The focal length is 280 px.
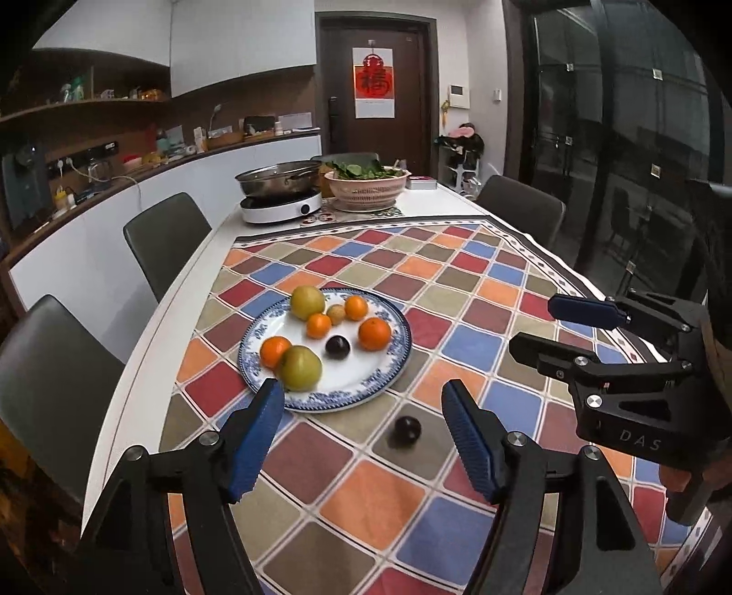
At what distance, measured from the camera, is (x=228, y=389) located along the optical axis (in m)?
0.293

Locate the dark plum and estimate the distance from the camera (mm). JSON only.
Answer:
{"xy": [407, 429], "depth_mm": 230}

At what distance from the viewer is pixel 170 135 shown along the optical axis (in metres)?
1.449

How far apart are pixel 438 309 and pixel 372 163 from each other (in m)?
0.640

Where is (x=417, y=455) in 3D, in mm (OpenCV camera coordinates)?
(49, 131, 229)

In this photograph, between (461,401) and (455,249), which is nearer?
(461,401)

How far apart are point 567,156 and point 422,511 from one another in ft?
5.943

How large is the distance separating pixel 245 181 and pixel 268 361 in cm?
59.4

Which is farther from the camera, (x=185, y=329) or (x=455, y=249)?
(x=455, y=249)

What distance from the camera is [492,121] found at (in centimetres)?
154.7

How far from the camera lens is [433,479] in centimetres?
20.9

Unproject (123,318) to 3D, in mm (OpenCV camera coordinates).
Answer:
(-914, 27, 786)

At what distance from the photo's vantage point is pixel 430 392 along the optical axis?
285 millimetres

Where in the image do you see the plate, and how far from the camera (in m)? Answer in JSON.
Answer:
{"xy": [394, 366], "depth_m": 0.299}

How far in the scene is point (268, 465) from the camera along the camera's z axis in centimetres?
22.2

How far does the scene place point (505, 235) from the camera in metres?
0.629

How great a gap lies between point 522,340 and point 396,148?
7.932 feet

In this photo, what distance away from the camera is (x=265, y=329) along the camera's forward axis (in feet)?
1.189

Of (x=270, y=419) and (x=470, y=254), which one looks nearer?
(x=270, y=419)
